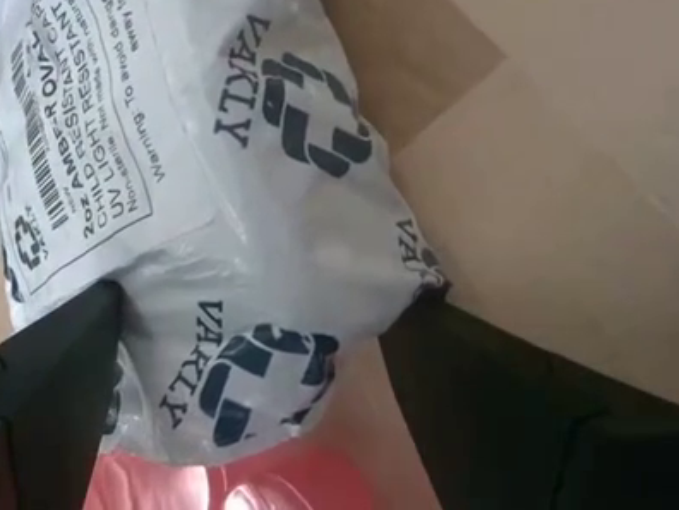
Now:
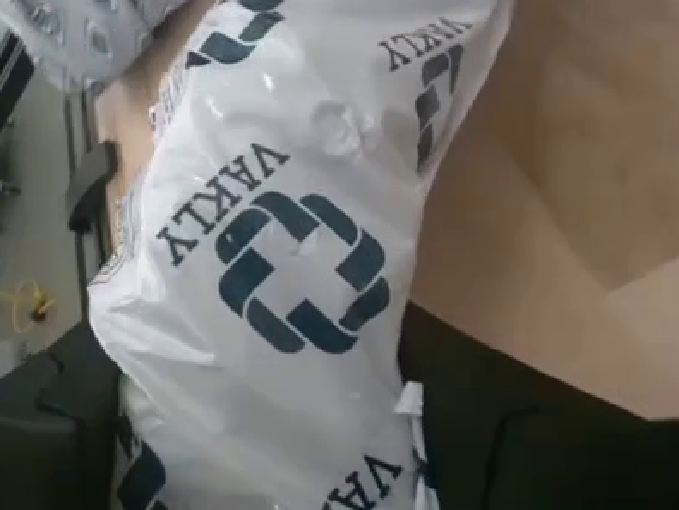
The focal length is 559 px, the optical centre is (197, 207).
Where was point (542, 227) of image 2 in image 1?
hidden
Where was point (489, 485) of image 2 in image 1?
on the gripper
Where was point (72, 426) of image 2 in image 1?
on the gripper
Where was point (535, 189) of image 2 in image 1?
hidden
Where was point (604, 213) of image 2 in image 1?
hidden
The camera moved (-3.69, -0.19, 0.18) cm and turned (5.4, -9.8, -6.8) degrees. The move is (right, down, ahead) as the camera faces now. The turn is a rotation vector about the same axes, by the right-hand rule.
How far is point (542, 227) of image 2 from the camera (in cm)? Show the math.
Match in image 1: hidden, so can't triangulate
Depth ≈ 13.2 cm
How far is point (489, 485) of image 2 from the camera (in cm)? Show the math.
Match in image 1: it moves with the camera, so can't triangulate
Depth ≈ 6.2 cm
